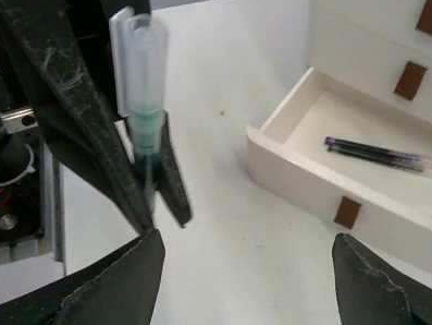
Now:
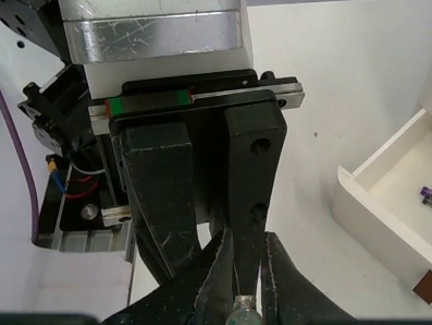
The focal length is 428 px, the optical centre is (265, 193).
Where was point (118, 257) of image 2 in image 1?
[46, 260]
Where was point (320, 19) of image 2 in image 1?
[206, 15]
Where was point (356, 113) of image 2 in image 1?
[255, 89]
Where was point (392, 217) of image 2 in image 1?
[302, 158]
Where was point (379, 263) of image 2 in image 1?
[301, 210]
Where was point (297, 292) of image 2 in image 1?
on the gripper
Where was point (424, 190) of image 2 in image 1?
[328, 139]
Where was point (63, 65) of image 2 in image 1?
out of view
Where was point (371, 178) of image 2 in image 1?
[278, 136]
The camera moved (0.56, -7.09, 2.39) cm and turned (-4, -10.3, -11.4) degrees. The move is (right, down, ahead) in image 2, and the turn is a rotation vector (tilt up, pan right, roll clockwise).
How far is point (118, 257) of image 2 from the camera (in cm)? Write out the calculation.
In image 1: (46, 260)
Lens distortion: small
Corrected for the turn = (46, 260) rotated by (4, 10.3, 11.4) degrees = (131, 192)
Shift in y = 192 − 257 = -65 px
Pixels from centre = 192 − 193 = -1 px
Depth = (focal length × move down − pixels from centre × move ahead) / shift = (428 × (-7.09) − (-1) × 2.39) / (-65) = (-3034.52 − (-2.39)) / (-65) = -3032.13 / (-65) = 46.6 cm
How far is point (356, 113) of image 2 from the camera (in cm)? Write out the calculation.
In image 1: (255, 89)
Lens distortion: small
Corrected for the turn = (255, 89) rotated by (4, 10.3, 11.4) degrees = (357, 63)
Shift in y = 63 − 113 = -50 px
Pixels from centre = 63 − 193 = -130 px
Depth = (focal length × move down − pixels from centre × move ahead) / shift = (428 × (-7.09) − (-130) × 2.39) / (-50) = (-3034.52 − (-310.7)) / (-50) = -2723.82 / (-50) = 54.5 cm
